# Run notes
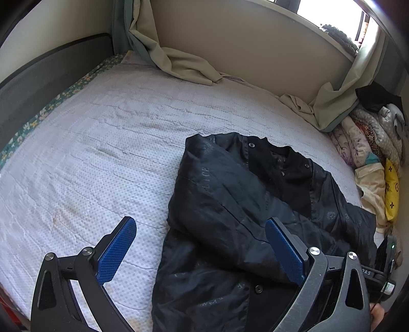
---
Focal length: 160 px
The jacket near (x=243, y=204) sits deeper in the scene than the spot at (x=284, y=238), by 0.173 meters.
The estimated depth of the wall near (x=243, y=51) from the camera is 0.632 meters.
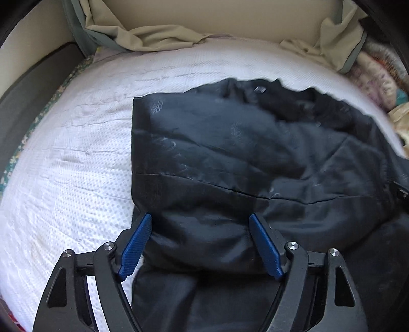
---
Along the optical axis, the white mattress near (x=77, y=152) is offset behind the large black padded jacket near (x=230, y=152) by 0.104 meters.
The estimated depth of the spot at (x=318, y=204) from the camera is 0.108 meters.
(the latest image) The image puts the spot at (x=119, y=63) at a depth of 0.436 meters.
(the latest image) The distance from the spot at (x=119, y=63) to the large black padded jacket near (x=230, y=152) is 0.613 meters.
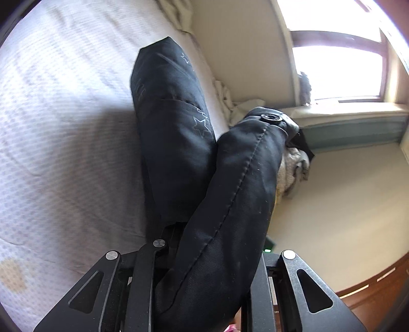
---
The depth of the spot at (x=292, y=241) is 0.954 meters.
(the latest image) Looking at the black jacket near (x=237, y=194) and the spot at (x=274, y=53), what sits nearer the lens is the black jacket near (x=237, y=194).
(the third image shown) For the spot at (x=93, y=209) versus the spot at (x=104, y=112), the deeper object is the spot at (x=104, y=112).
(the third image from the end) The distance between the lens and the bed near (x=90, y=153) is 0.311 meters.
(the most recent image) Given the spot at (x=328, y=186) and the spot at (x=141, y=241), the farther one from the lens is the spot at (x=328, y=186).
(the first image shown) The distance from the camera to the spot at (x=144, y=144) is 0.365 meters.
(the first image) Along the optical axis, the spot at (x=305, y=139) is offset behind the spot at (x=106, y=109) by 0.128 meters.
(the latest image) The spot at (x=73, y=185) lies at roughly 0.136 meters from the camera.
